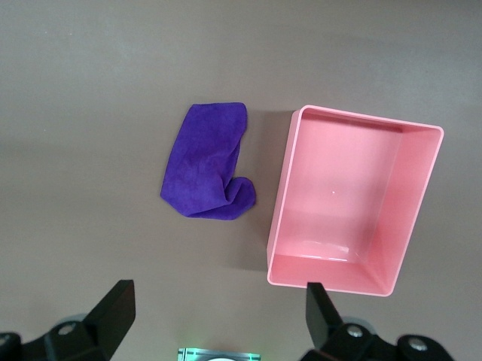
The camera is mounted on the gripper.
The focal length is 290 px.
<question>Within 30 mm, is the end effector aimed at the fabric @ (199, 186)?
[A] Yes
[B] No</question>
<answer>[B]</answer>
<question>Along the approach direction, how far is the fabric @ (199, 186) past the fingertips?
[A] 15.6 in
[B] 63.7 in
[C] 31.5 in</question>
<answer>[A]</answer>
